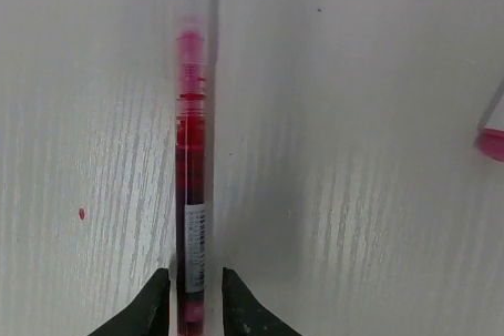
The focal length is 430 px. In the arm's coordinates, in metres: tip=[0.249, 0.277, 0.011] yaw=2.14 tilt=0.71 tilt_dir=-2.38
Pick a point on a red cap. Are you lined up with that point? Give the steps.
Red cap: at (499, 145)
Where the gripper would land if it went straight down: (195, 280)
Error right in the image: about 0.091 m
Error up in the image: about 0.046 m
Image right, in the arm's axes = (cos(yaw), sin(yaw)) = (cos(2.14), sin(2.14)) = (-0.539, 0.842)
Image up, in the arm's axes = (-sin(yaw), cos(yaw)) = (-0.842, -0.539)
Move = error right * image right + error up * image up = 0.091 * (-0.539, 0.842) + 0.046 * (-0.842, -0.539) = (-0.088, 0.052) m
Goal = tip + move = (0.249, 0.277) + (-0.088, 0.052) = (0.161, 0.329) m
Length of the move = sqrt((-0.088)^2 + 0.052^2) = 0.102 m
Lined up (within 0.02 m)? 0.102 >= 0.02, so no
